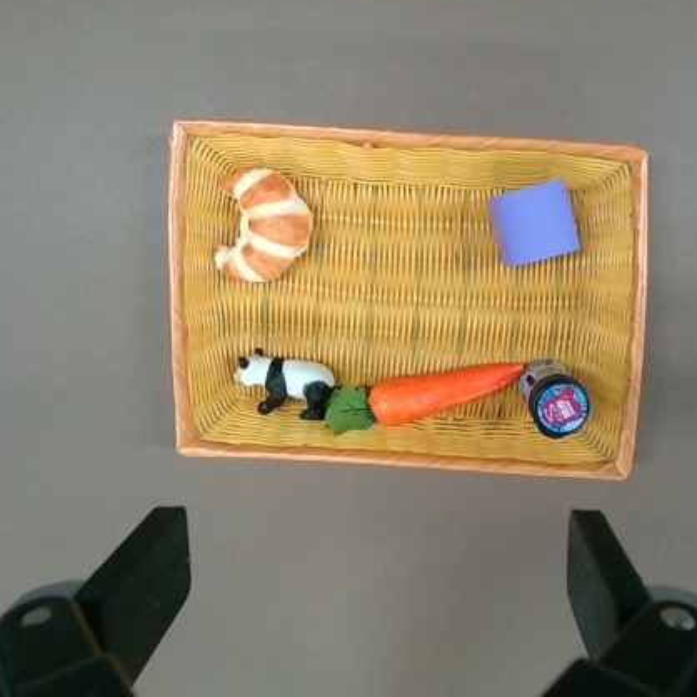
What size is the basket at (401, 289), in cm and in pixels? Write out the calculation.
Real span ≈ 39.8 cm
Edge pixels: (170, 285), (645, 313)
Span in the image = √((645 - 170)² + (313 - 285)²) = 476 px
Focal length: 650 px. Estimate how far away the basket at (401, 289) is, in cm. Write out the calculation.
Distance from the camera = focal length · real span / span in the image = 650 · 39.8 / 476 = 54.3 cm
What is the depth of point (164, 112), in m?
0.587
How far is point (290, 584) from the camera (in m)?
0.633
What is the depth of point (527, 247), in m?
0.528
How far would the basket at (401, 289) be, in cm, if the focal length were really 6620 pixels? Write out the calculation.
Distance from the camera = focal length · real span / span in the image = 6620 · 39.8 / 476 = 553.5 cm
